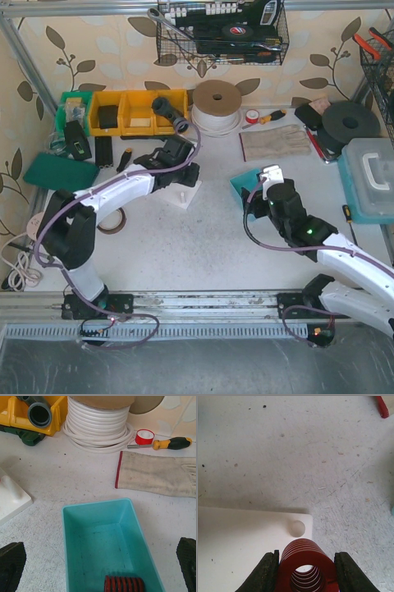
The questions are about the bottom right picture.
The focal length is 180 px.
[request] Estimate the distance between the camera and the peg at 297,528.
(1) 4.1 inches
(2) 8.0 inches
[reply] 2
[request] Estimate the distance between the camera and the point at 299,590.
(1) 10.6 inches
(2) 6.3 inches
(3) 3.8 inches
(4) 17.8 inches
[reply] 3
[request] Estimate the distance between the camera and the point at 218,409.
(1) 5.3 inches
(2) 17.5 inches
(3) 2.9 inches
(4) 9.6 inches
[reply] 4
[request] Estimate the distance between the camera and the point at 245,526.
(1) 7.9 inches
(2) 4.4 inches
[reply] 1
[request] Estimate the distance between the camera and the point at 261,513.
(1) 8.0 inches
(2) 17.4 inches
[reply] 1
[request] Estimate the distance between the camera and the point at 377,465.
(1) 9.3 inches
(2) 5.0 inches
[reply] 1
[request] Answer this for the image: the point at 336,589 closer to the camera than the point at 239,575?
(1) Yes
(2) No
[reply] 1
[request] Find the distance between the point at 299,590 and the peg at 297,528.
(1) 14.5 inches
(2) 26.9 inches
(3) 4.2 inches
(4) 7.9 inches
[reply] 3
